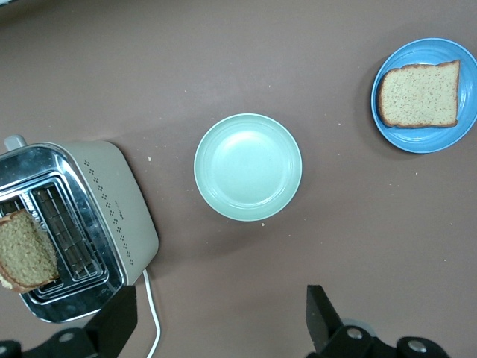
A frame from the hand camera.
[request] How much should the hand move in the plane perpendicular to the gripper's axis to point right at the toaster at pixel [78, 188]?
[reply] Translate 205 mm left and 35 mm up.
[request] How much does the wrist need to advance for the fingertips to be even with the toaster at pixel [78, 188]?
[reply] Still 220 mm.
